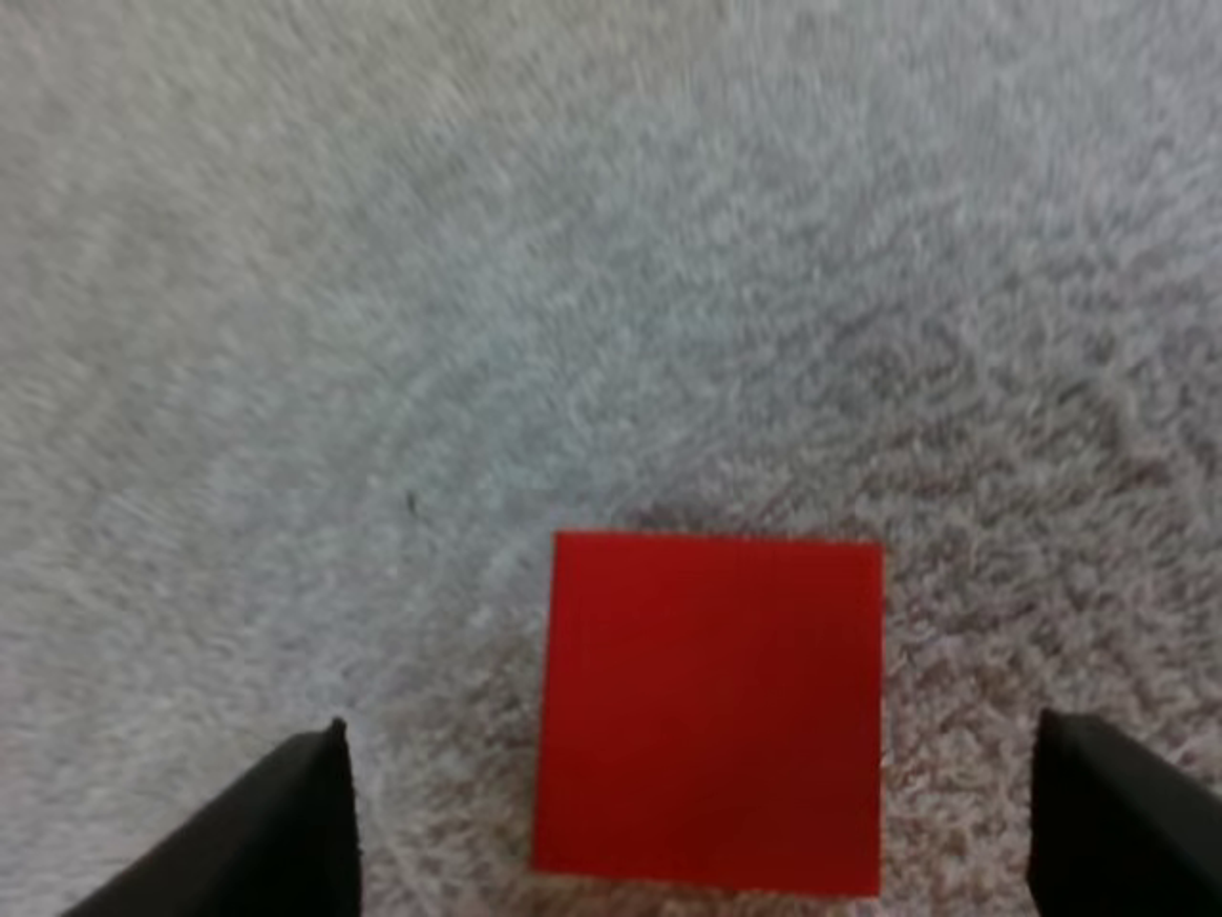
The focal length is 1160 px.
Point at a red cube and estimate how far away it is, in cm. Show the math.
Pixel: (711, 753)
Endpoints: (544, 704), (878, 721)
Span in the image = √((878 - 544)² + (721 - 704)²) = 334 px
True span ≈ 3.8 cm
Distance = focal length × true span / span in the image = 1160 × 3.8 / 334 = 13.2 cm
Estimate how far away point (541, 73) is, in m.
0.20
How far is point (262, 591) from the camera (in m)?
0.18
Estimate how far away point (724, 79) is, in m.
0.19
